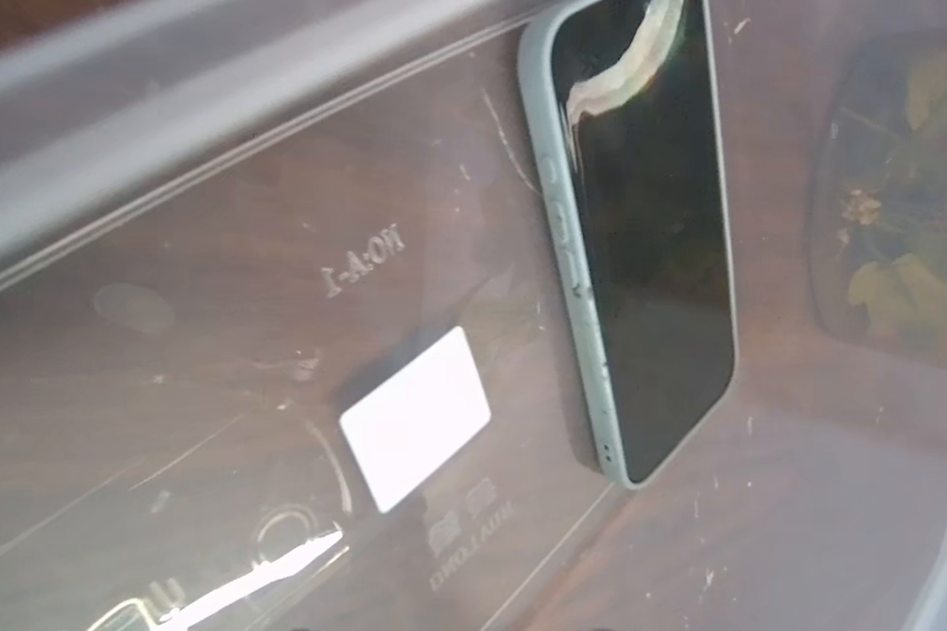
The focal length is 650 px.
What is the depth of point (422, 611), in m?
0.190
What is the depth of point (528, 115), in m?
0.181
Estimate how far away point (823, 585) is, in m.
0.388
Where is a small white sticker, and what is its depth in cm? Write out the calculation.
Position in the image: (415, 416)
Edge pixels: (359, 466), (479, 373)
Span in the image = √((479 − 359)² + (466 − 373)²) = 152 px
True span ≈ 4.1 cm
Depth = focal length × true span ÷ span in the image = 650 × 4.1 ÷ 152 = 17.5 cm
